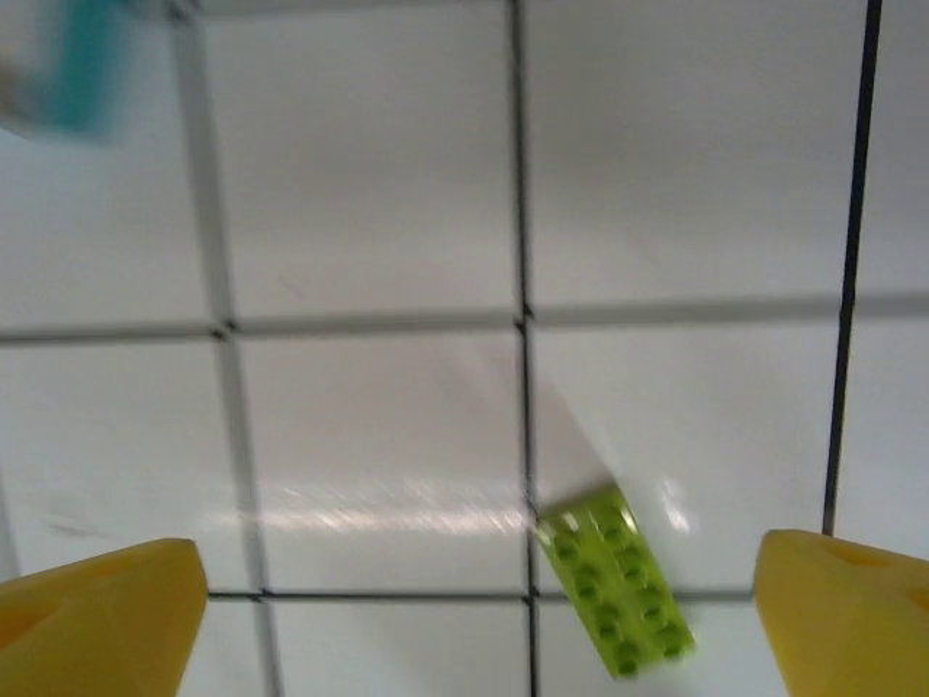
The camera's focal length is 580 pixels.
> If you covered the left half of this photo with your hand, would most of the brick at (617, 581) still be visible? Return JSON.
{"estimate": "yes"}
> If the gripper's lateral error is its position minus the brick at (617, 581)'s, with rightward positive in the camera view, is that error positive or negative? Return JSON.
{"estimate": "negative"}
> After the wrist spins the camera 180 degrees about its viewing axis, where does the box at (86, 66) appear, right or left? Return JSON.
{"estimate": "right"}
